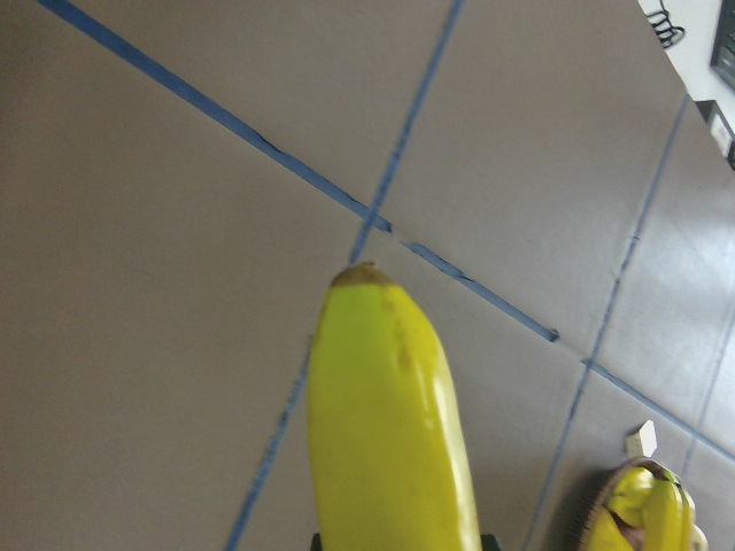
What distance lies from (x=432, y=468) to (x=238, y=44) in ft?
1.029

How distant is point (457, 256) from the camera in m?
0.506

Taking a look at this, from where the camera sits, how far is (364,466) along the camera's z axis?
138mm

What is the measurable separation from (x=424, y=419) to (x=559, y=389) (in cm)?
55.4

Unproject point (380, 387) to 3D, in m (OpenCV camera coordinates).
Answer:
(0.003, 0.029, 0.141)

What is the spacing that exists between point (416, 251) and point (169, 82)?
24.0 cm

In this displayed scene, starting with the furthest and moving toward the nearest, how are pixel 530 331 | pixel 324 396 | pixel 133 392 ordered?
pixel 530 331 → pixel 133 392 → pixel 324 396

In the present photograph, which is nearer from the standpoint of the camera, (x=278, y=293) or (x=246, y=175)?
(x=246, y=175)

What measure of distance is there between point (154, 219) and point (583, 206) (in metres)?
0.477

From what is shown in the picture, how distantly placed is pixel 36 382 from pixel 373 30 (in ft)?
1.109

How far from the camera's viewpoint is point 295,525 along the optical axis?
43.9 centimetres

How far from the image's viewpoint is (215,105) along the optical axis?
351 millimetres

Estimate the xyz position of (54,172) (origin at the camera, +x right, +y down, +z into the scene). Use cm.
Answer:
(-17.8, -6.0, 30.2)

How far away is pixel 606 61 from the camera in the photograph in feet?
1.974

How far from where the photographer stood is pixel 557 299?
613 millimetres

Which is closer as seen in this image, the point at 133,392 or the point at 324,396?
the point at 324,396

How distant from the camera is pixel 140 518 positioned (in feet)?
1.186

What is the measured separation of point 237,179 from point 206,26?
3.82 inches

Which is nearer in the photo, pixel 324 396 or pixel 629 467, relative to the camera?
pixel 324 396

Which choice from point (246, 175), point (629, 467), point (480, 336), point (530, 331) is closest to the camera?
point (246, 175)

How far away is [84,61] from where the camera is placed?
0.303 m

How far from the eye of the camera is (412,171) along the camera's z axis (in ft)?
1.501

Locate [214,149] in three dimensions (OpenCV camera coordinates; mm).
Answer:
(-102, -86, 354)
